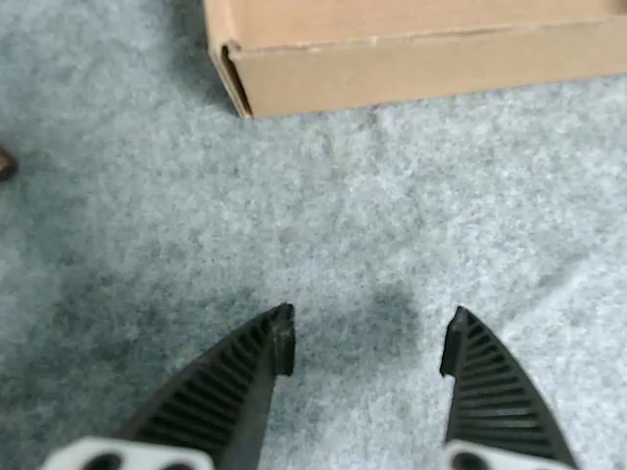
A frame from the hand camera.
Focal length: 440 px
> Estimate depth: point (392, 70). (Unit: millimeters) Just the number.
120
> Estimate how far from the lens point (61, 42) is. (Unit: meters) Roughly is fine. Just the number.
0.14
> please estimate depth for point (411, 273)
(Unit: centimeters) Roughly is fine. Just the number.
14
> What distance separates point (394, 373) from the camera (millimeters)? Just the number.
134
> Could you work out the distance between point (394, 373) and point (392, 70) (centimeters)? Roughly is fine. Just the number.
9
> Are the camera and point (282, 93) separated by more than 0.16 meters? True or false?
false
